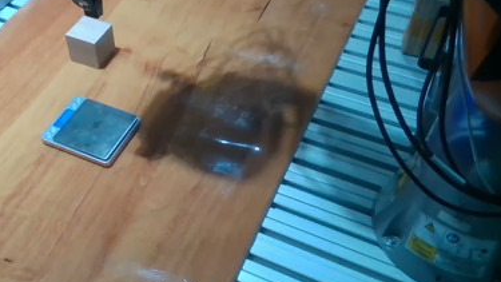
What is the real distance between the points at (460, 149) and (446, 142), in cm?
1.6
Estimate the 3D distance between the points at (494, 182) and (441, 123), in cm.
8.5
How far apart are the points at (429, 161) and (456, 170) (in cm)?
3.3
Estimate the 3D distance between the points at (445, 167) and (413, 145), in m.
0.06
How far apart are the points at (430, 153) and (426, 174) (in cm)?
2.6
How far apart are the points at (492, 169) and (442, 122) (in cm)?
7.3
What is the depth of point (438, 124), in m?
0.70
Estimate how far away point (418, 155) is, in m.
0.72
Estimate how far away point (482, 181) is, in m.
0.66
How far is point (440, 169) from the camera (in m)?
0.69
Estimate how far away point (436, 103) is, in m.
0.72
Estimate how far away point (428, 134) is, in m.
0.71
